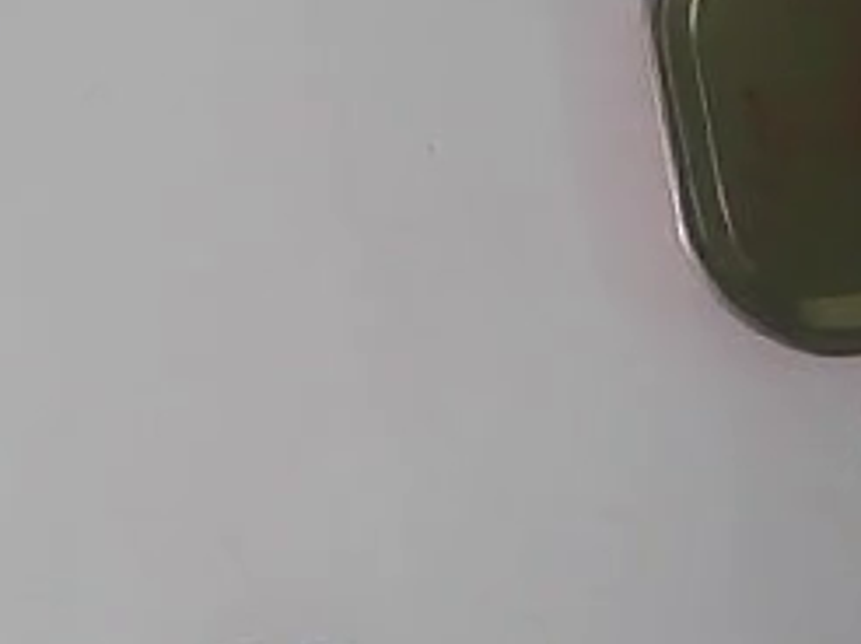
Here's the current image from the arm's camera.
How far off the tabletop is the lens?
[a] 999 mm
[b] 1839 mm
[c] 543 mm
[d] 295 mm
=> [d] 295 mm
